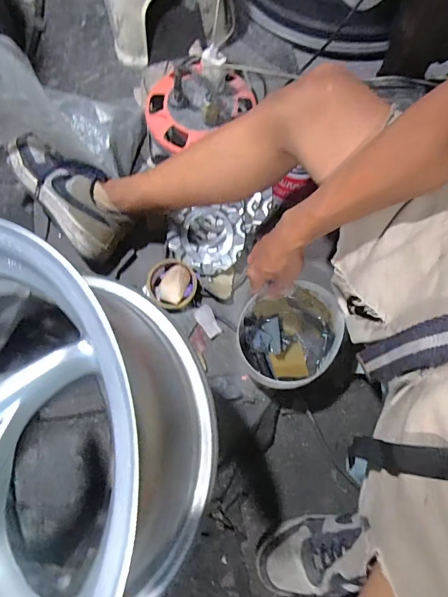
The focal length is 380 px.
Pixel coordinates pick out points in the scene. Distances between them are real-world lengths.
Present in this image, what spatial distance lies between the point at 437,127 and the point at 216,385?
0.47m

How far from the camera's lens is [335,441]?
60.0 cm

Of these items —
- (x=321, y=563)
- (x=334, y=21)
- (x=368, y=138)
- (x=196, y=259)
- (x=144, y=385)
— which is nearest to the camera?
(x=144, y=385)

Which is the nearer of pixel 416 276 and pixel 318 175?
pixel 416 276

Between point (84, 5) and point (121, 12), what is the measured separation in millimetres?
212

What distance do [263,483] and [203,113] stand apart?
61.1 cm

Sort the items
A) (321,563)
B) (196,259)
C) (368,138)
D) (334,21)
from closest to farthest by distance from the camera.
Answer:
(368,138), (321,563), (196,259), (334,21)

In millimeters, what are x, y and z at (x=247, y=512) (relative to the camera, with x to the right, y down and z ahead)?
(36, 327, 582)

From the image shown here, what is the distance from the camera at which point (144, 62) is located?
31.94 inches

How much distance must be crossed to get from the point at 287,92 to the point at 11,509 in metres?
0.71

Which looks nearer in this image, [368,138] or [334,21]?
[368,138]

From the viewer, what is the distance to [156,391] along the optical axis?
37.6 centimetres

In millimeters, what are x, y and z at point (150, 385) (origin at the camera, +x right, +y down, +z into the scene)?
(-71, 85, 374)

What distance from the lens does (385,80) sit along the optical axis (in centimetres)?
58.0

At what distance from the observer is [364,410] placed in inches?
23.90

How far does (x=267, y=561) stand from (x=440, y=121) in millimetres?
579

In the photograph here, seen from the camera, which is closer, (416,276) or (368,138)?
(416,276)

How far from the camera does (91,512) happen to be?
584 millimetres

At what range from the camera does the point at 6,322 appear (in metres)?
0.49

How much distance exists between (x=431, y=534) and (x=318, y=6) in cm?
89.4

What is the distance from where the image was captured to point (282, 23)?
0.82 metres

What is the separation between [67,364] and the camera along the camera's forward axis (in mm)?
292

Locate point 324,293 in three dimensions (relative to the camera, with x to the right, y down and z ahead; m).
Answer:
(0.153, -0.008, 0.577)
